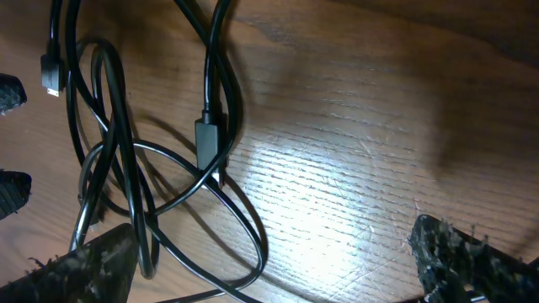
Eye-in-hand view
| the black plug at (53, 71) depth from viewpoint | 161 millimeters |
| approx. length of the black plug at (53, 71) | 32 millimeters |
